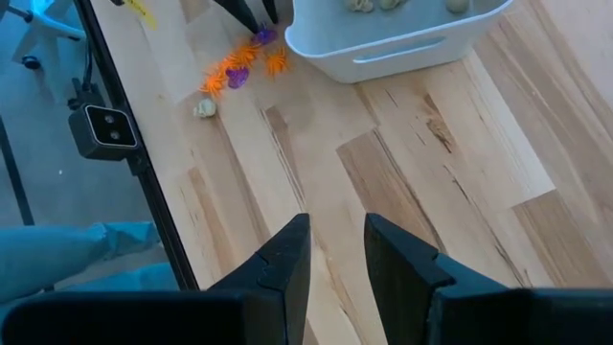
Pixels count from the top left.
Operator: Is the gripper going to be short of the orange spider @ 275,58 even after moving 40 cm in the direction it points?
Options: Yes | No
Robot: No
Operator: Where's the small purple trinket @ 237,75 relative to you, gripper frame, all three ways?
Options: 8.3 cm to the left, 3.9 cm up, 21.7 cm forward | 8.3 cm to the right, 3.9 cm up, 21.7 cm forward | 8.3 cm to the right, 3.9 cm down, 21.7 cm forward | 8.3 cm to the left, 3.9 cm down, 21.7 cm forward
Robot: 8.3 cm to the left, 3.9 cm up, 21.7 cm forward
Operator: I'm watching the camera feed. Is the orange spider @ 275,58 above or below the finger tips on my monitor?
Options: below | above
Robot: above
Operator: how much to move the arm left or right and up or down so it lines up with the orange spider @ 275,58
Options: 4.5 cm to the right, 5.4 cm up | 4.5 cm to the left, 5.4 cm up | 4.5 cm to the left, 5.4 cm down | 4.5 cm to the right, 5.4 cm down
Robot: 4.5 cm to the left, 5.4 cm up
